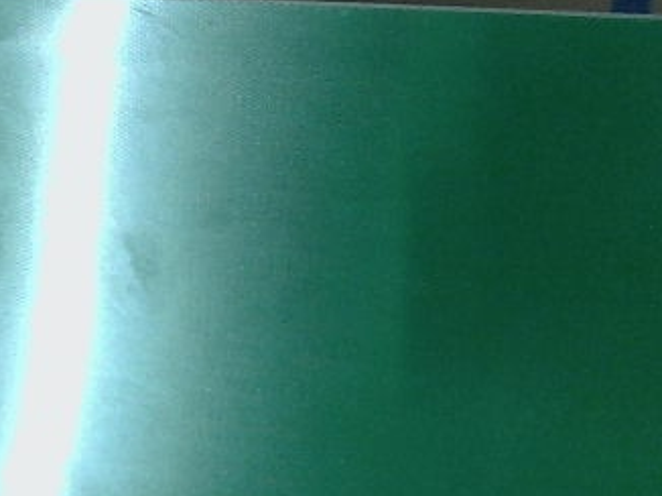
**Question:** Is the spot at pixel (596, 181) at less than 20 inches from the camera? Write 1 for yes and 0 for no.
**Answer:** 1

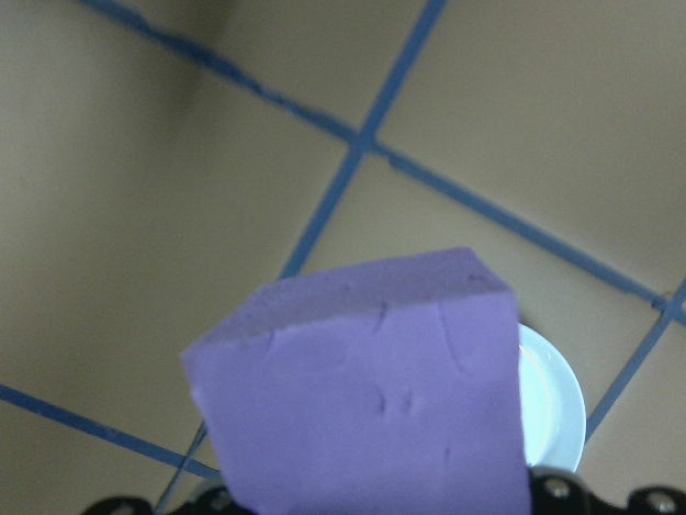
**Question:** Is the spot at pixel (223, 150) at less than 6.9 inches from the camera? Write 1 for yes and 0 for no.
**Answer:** 0

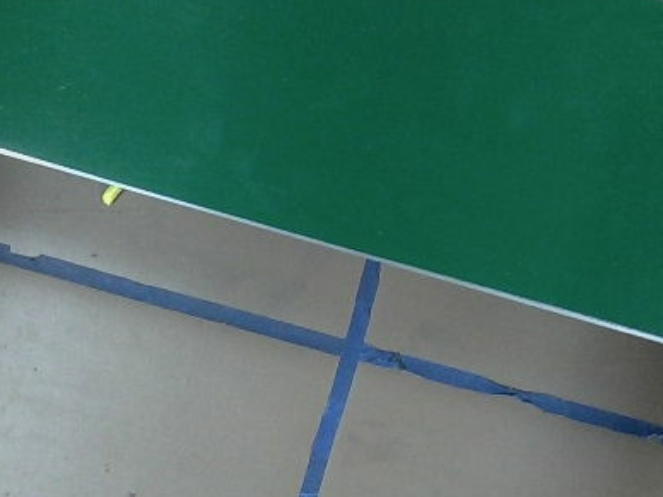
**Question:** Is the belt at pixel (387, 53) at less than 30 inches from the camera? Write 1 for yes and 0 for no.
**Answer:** 1

